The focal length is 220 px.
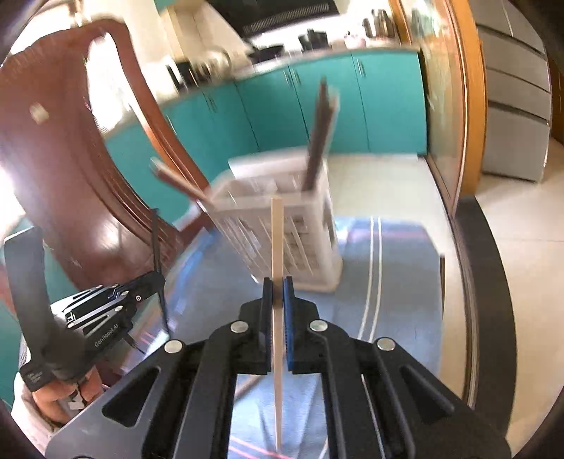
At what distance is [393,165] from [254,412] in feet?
4.861

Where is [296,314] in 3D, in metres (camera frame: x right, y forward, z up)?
(0.008, 0.091, -0.038)

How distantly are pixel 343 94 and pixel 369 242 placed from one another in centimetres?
122.8

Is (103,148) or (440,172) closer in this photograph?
(103,148)

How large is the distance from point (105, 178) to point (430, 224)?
112.9 centimetres

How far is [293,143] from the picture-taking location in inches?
60.45

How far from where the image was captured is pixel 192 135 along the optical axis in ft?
3.446

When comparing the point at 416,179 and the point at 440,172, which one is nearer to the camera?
the point at 440,172

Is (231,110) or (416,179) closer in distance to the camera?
(416,179)

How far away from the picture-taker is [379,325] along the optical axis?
22.0cm

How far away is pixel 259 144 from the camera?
64.30 inches

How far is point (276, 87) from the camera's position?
1256 millimetres

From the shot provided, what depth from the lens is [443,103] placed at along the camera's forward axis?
68.8cm

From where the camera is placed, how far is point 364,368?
0.063m

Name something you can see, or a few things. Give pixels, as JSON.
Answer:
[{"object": "pale wooden chopstick", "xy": [276, 233]}]

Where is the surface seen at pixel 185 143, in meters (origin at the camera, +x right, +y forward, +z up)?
(-0.494, 1.008, 0.451)

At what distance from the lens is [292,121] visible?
140.6 centimetres

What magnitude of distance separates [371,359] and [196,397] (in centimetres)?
6.0
